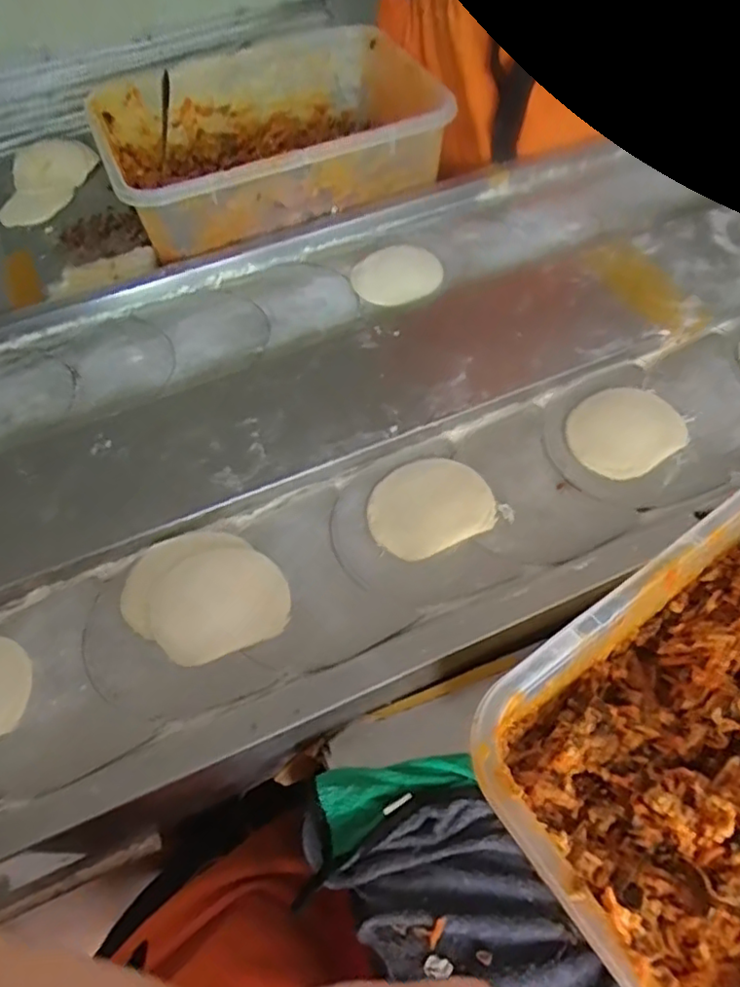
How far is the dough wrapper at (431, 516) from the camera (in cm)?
50.5
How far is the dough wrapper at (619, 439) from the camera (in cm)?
53.4
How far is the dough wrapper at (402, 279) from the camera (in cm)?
66.6
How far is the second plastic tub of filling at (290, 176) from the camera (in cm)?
74.2
